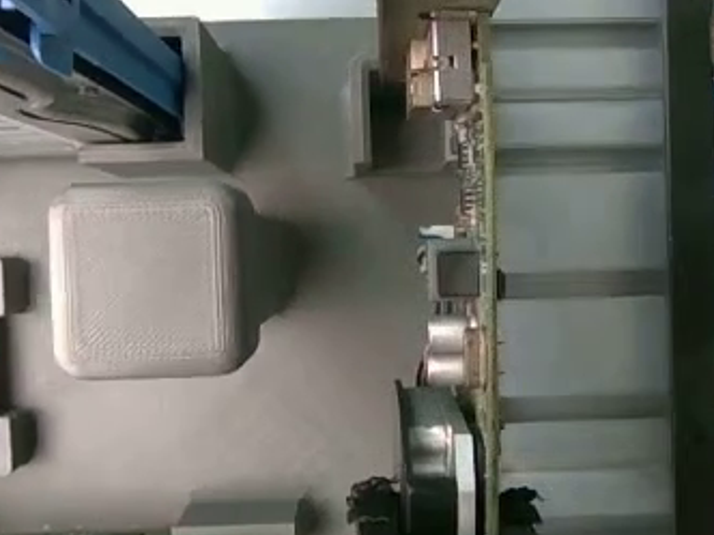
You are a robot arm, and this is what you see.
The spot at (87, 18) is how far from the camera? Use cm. About 15.3 centimeters.
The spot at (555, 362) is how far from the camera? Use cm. About 26.6 centimeters.
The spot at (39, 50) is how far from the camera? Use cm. About 13.5 centimeters.
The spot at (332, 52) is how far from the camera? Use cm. About 26.2 centimeters.
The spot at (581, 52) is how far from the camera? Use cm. About 26.3 centimeters.
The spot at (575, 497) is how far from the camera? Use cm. About 26.7 centimeters.
